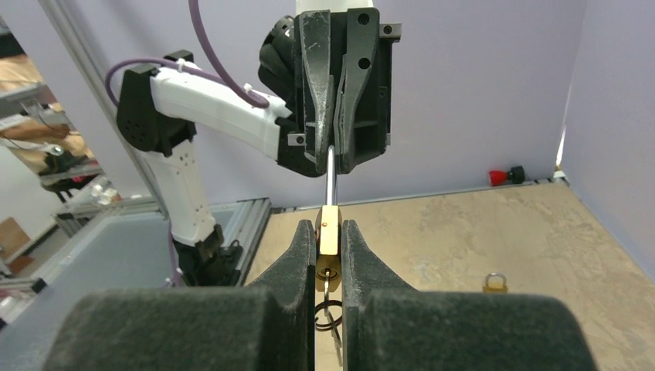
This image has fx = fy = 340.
please estimate depth for point (370, 180)
[cm]
87.5
Measure point (370, 180) to point (371, 195), straight line. [cm]
5.1
Quick check: how far is point (158, 322) from point (167, 179) in cm?
53.9
From the camera, how far is point (52, 98) in cm?
120.9
